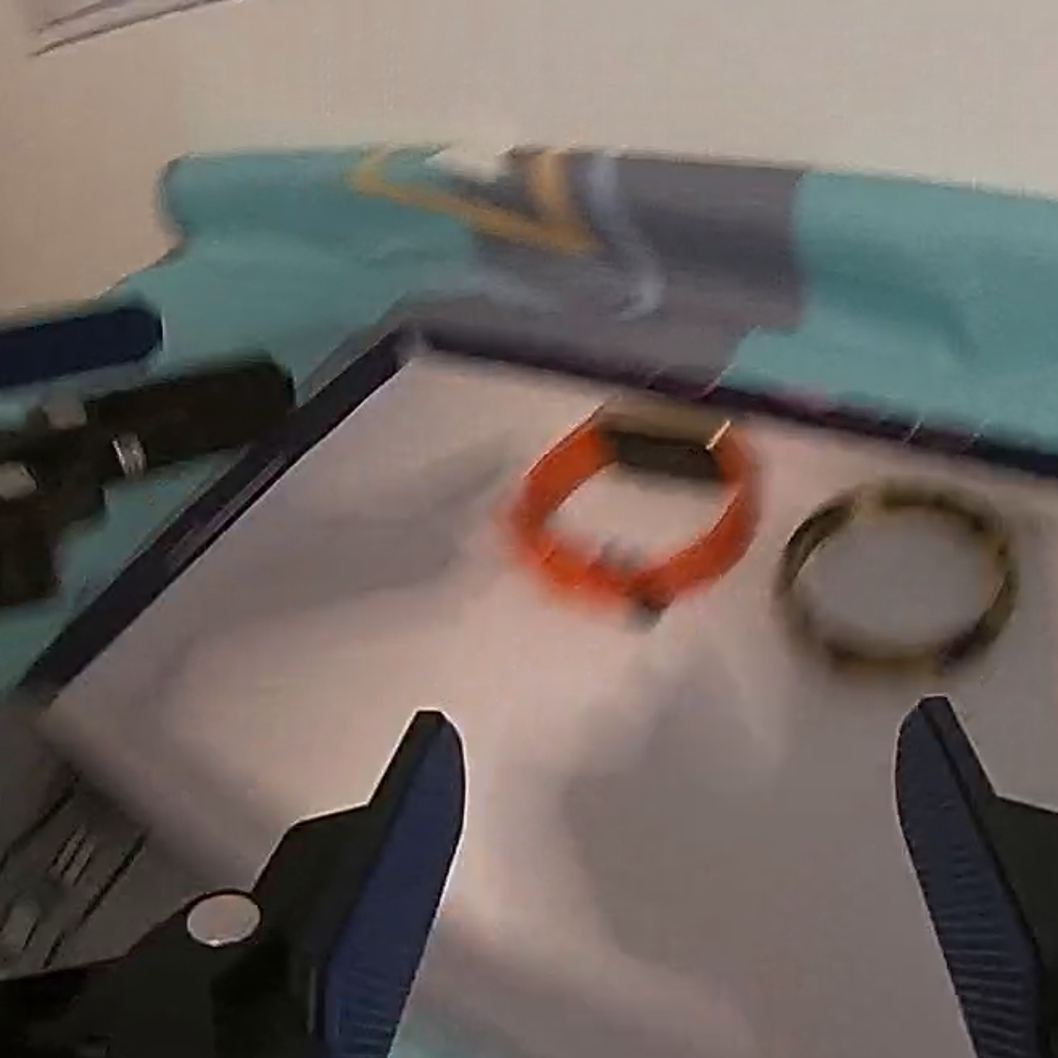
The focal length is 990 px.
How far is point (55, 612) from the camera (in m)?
0.302
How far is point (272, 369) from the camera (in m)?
0.176
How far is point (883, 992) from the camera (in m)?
0.173
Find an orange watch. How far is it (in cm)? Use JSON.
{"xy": [673, 443], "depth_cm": 28.3}
